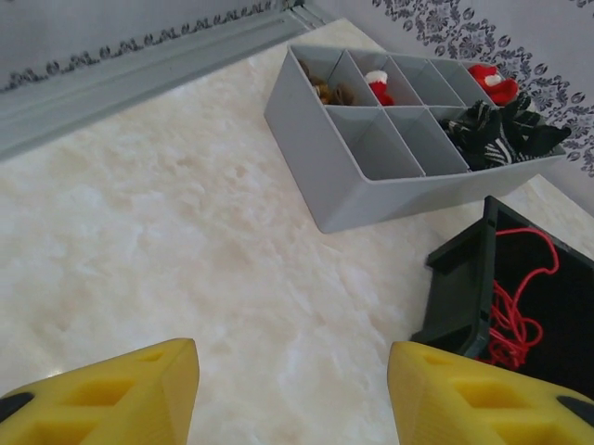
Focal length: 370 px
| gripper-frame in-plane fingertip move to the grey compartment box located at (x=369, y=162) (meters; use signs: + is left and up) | -0.071, -0.025 |
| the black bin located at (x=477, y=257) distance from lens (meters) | 0.286 |
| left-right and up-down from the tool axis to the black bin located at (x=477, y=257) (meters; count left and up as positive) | -0.145, -0.076 |
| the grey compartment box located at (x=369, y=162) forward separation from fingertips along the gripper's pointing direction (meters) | 0.262 |
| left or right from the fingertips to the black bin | right |
